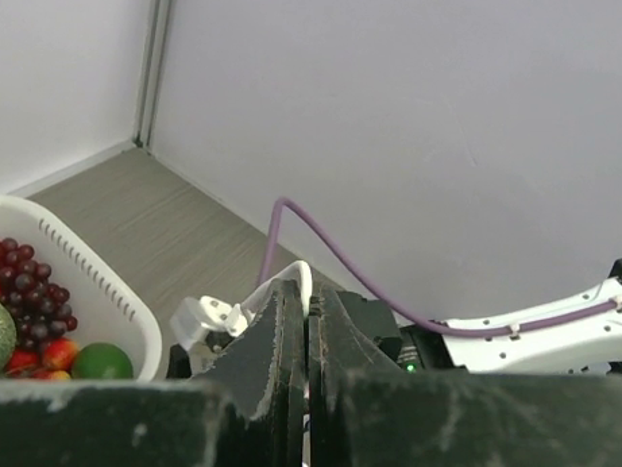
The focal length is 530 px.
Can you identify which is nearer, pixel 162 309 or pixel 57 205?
pixel 162 309

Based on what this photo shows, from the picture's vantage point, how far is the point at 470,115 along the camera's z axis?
29.16 inches

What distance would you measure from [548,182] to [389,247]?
0.285 metres

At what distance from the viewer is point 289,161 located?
936mm

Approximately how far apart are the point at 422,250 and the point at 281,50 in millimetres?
399

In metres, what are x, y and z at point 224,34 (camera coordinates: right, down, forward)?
(-0.145, -0.334, 0.883)

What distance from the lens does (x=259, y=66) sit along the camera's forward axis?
877 mm

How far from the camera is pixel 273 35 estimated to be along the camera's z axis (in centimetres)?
83.9

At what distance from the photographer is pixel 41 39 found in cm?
75.9

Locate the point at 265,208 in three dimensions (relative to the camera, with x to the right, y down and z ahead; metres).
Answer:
(-0.087, -0.048, 1.010)

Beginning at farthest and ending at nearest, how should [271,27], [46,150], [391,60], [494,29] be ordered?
1. [46,150]
2. [271,27]
3. [391,60]
4. [494,29]

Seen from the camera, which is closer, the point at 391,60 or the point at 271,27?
the point at 391,60

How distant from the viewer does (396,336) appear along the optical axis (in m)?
0.386

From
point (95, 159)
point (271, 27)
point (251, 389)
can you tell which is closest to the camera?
point (251, 389)

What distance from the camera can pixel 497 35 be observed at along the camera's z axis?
67.4 centimetres

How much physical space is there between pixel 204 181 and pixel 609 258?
2.314 feet

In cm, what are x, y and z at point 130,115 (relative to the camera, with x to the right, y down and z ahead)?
(-35.4, -23.1, 103.3)

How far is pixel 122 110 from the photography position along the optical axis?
1003mm

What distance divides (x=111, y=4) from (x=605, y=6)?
70.5 cm

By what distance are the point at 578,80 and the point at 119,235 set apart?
71.2 cm

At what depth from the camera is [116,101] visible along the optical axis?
979 millimetres

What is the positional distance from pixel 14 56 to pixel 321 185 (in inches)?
19.80

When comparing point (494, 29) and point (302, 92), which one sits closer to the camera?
point (494, 29)
